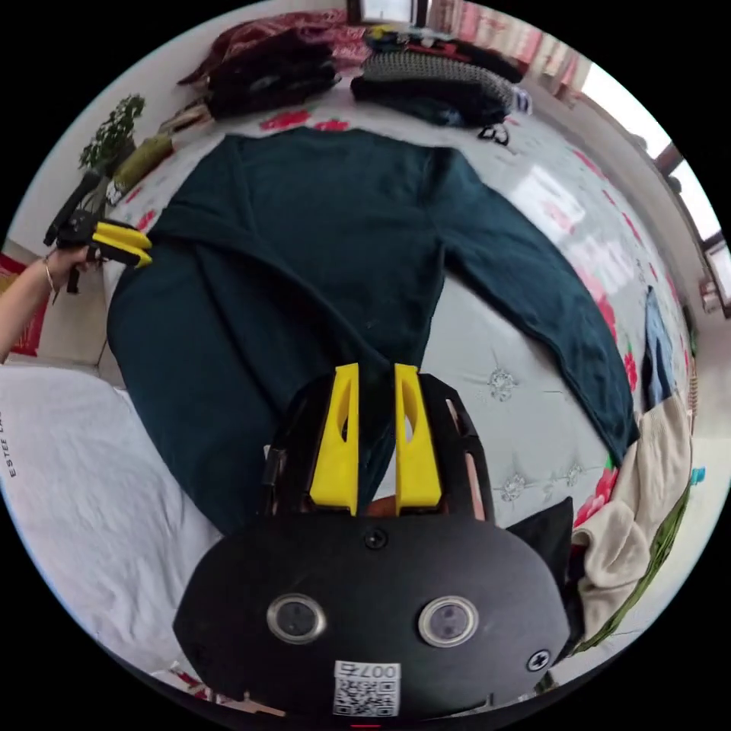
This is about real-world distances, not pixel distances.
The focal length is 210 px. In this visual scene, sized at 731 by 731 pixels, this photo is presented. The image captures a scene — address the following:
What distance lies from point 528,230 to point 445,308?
27.9 cm

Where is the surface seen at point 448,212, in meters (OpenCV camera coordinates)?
(0.139, -0.257, 0.270)

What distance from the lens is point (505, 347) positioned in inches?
10.27

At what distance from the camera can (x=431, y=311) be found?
9.81 inches

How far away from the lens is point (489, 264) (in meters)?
0.263

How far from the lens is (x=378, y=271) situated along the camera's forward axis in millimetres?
250

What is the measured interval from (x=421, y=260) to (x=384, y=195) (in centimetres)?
13.8

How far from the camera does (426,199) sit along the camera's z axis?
0.277 metres

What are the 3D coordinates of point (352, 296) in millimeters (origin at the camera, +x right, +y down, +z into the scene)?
(-12, -91, 246)

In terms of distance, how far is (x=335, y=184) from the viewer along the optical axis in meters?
0.257

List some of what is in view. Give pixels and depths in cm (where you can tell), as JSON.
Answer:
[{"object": "dark green long sleeve", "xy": [304, 250], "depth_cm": 24.2}, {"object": "cream garment", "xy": [647, 495]}]

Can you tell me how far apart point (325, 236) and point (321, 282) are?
7.3cm

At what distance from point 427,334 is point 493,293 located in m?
0.126

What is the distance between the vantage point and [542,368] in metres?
0.259

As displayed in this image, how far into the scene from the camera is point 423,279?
9.98 inches
